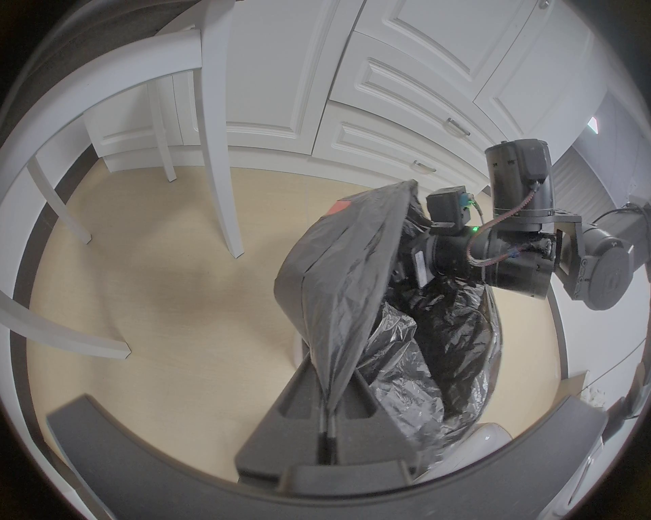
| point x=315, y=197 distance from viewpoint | 535 millimetres. |
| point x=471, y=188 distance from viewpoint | 629 millimetres. |
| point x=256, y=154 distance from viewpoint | 474 millimetres. |
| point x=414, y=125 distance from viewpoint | 398 millimetres. |
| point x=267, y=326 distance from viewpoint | 328 millimetres. |
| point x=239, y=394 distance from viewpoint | 253 millimetres. |
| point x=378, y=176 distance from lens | 595 millimetres. |
